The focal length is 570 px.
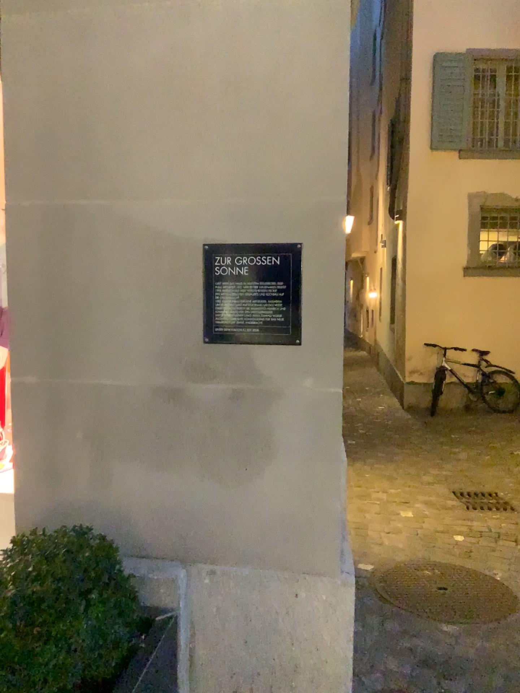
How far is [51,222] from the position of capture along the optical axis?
1.69 metres

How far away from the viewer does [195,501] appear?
5.51 feet

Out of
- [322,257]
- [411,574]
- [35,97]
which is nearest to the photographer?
[322,257]

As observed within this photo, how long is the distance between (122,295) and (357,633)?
1727 millimetres

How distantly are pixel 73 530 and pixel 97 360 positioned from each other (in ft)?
1.57

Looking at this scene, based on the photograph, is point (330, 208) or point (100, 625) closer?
point (100, 625)

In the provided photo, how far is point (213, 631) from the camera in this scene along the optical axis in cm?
167

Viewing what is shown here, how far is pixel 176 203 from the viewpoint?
1619 millimetres

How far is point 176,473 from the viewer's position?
1.68 m

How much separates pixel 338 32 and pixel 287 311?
0.75 metres

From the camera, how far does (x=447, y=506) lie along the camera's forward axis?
416cm

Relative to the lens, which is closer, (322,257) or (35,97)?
(322,257)

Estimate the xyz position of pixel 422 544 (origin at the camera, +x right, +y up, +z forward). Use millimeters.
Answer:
(986, -1238, 3465)

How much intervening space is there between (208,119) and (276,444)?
92 centimetres

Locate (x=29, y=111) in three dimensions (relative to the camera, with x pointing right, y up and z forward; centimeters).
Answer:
(-67, 67, 168)

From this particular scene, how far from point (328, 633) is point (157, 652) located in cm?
48

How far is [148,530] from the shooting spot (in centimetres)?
172

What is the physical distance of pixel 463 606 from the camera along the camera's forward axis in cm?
269

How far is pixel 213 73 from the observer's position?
157 cm

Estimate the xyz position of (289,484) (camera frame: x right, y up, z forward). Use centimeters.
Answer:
(9, -41, 162)

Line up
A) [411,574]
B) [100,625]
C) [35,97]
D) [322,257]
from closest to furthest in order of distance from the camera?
[100,625] → [322,257] → [35,97] → [411,574]

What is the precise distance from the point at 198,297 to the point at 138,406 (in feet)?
1.20

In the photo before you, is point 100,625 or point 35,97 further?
point 35,97
